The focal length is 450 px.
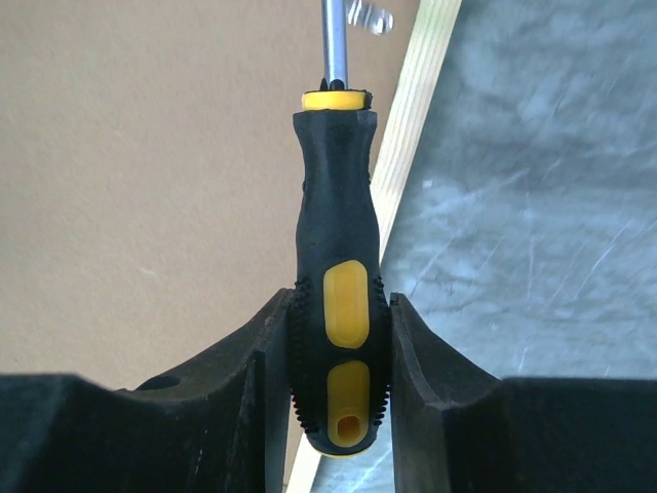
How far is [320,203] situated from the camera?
0.371 ft

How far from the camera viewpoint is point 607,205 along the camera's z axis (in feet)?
0.654

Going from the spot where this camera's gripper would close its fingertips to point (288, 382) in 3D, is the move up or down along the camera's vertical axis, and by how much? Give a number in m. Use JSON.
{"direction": "down", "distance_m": 0.018}

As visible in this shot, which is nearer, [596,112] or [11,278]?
[596,112]

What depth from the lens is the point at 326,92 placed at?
107 millimetres

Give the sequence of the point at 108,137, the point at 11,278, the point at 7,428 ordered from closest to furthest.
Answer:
the point at 7,428 < the point at 108,137 < the point at 11,278

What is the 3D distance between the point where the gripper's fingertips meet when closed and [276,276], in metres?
0.095

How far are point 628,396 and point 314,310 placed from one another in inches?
3.50

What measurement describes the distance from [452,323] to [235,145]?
0.146m

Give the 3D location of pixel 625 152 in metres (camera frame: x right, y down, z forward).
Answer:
(0.133, -0.042, 0.189)

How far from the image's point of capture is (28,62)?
215 millimetres

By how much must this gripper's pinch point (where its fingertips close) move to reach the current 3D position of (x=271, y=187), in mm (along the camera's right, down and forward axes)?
(-33, -47, 69)

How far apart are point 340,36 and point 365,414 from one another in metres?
0.098

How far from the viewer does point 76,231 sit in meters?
0.250

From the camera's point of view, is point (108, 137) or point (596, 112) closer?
point (596, 112)

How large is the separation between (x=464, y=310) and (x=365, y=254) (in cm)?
14.2

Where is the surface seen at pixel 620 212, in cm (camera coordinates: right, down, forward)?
(13.8, -1.6, 19.9)

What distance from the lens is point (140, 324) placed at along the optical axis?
0.887ft

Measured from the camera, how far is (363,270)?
11.6 cm

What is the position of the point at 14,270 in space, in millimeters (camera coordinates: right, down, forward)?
(-182, 14, 272)

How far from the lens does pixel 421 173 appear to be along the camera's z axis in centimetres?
21.1

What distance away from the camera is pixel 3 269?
273 mm

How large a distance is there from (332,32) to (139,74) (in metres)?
0.134

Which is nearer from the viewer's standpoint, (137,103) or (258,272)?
(137,103)

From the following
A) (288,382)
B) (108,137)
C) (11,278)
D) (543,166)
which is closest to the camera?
(288,382)

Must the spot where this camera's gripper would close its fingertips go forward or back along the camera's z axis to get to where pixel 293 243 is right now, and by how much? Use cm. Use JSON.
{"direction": "forward", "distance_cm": 7.9}

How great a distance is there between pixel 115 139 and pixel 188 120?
1.58 inches
